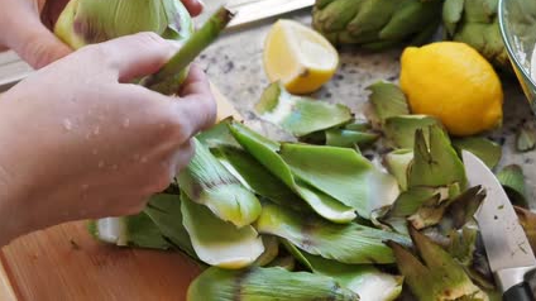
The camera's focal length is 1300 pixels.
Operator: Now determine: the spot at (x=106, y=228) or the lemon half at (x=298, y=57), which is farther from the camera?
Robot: lemon half at (x=298, y=57)
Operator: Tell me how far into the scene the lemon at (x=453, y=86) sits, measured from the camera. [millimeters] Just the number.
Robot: 943
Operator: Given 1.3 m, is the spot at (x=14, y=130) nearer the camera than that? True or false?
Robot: True.
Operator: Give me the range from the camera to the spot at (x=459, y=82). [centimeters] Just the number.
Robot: 94.2
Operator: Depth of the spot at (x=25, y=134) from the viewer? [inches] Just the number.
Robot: 28.4
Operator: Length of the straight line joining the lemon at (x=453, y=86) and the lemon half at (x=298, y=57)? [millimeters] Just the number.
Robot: 124
